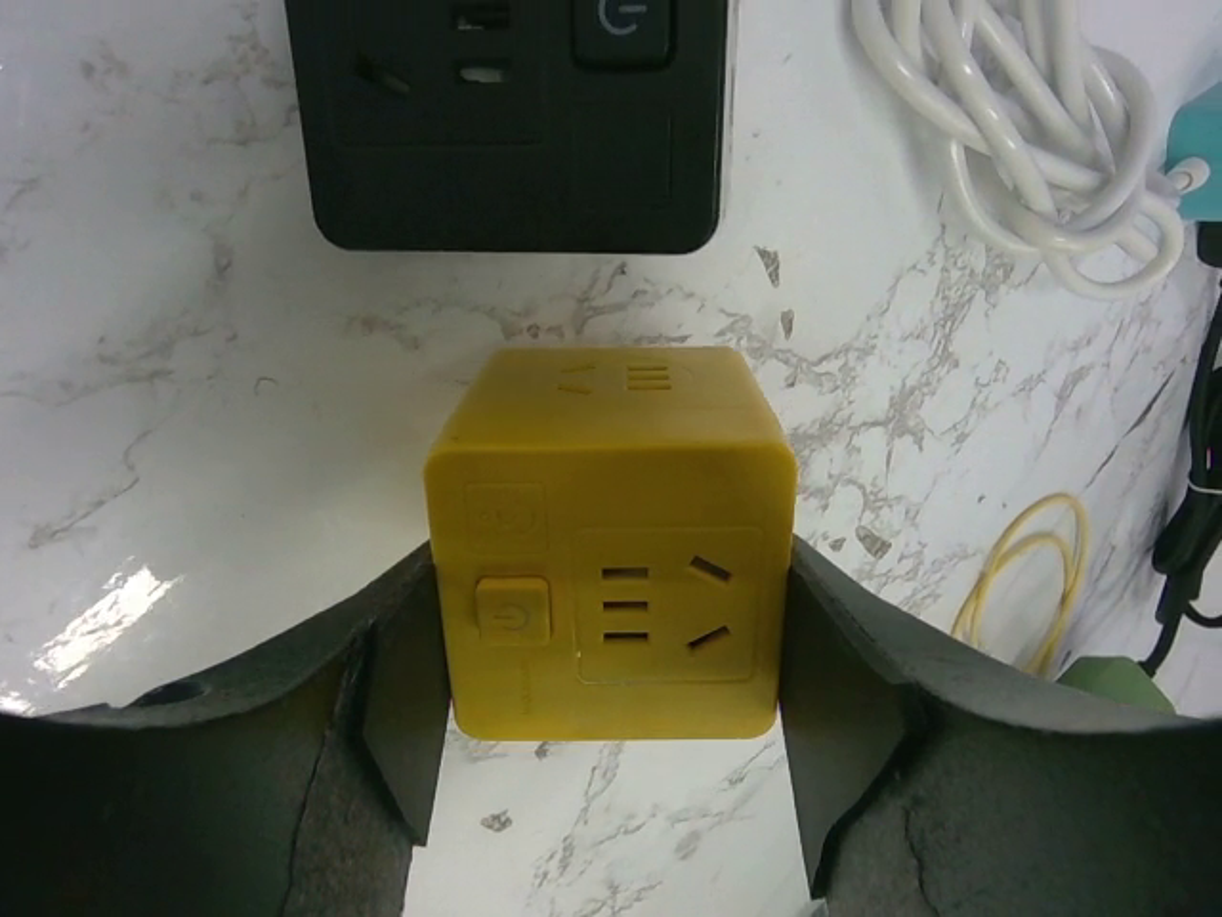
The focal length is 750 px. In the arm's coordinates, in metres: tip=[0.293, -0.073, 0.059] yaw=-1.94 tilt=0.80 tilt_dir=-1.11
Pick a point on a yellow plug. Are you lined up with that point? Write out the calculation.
Yellow plug: at (613, 488)
Spot straight below the gripper: (613, 554)
Error right in the image ≈ -0.015 m
Error up in the image ≈ 0.024 m
Image right, in the arm's axes = (cos(yaw), sin(yaw)) = (cos(-1.94), sin(-1.94)) = (-0.361, -0.933)
Image up, in the arm's axes = (-sin(yaw), cos(yaw)) = (0.933, -0.361)
Move = error right · image right + error up · image up = -0.015 · (-0.361, -0.933) + 0.024 · (0.933, -0.361) = (0.028, 0.005) m
Goal = tip + move = (0.293, -0.073) + (0.028, 0.005) = (0.321, -0.068) m
Distance to move = √(0.028² + 0.005²) = 0.028 m
Lined up (within 0.02 m)? 0.028 ≥ 0.02, so no
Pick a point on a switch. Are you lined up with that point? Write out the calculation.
Switch: at (617, 33)
Spot straight below the gripper: (613, 554)
Error right in the image ≈ -0.017 m
Error up in the image ≈ 0.087 m
Image right, in the arm's axes = (cos(yaw), sin(yaw)) = (cos(-1.94), sin(-1.94)) = (-0.361, -0.933)
Image up, in the arm's axes = (-sin(yaw), cos(yaw)) = (0.933, -0.361)
Move = error right · image right + error up · image up = -0.017 · (-0.361, -0.933) + 0.087 · (0.933, -0.361) = (0.087, -0.016) m
Goal = tip + move = (0.293, -0.073) + (0.087, -0.016) = (0.380, -0.089) m
Distance to move = √(0.087² + (-0.016)²) = 0.088 m
Lined up (within 0.02 m)? 0.088 ≥ 0.02, so no
